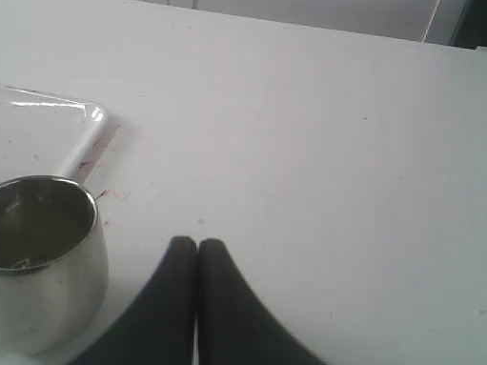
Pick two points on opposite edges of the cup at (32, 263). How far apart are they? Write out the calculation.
Physical size ≈ 9.5 cm
Edges: (17, 178), (48, 348)
Size in the image = sqrt((48 - 17)^2 + (348 - 178)^2) = 173 px
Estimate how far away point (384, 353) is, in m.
0.28
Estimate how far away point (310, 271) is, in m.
0.32
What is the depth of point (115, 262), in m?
0.32
